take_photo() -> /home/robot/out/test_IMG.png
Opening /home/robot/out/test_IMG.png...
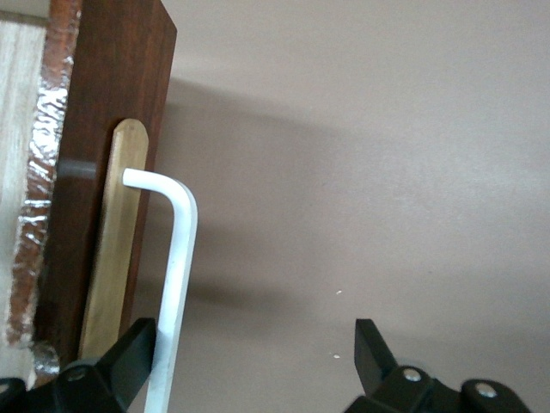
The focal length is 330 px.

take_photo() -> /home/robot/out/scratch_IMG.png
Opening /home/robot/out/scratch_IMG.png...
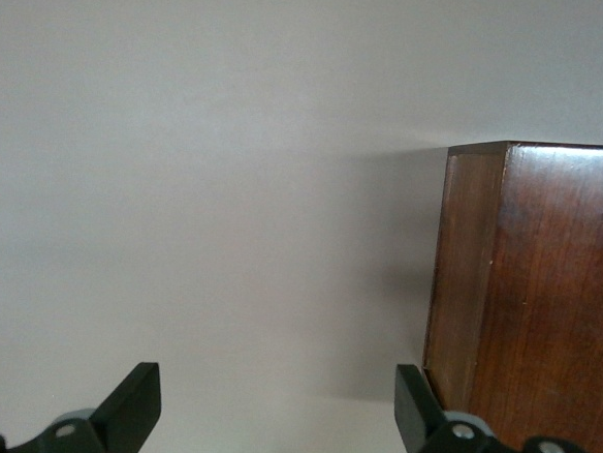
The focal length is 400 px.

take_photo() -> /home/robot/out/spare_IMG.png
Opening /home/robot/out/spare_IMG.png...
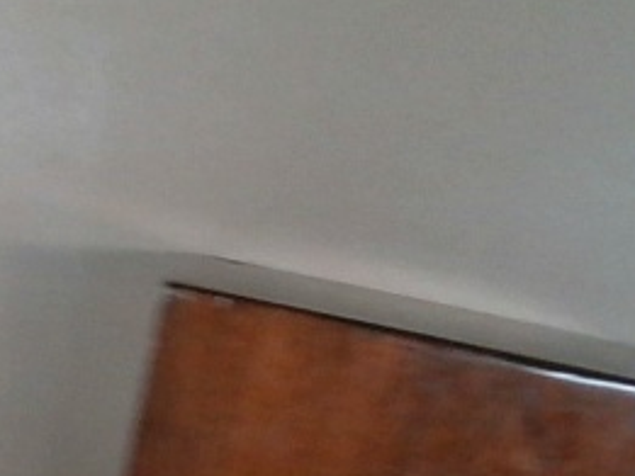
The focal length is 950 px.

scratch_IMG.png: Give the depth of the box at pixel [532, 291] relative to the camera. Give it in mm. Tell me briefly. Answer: That's 380 millimeters.
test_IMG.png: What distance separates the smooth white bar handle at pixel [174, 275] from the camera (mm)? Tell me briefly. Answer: Roughly 137 millimeters.
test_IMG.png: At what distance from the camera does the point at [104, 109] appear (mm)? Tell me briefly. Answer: The camera is 128 millimeters from the point at [104, 109].
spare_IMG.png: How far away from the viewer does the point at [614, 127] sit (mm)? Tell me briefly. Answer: Around 596 millimeters.
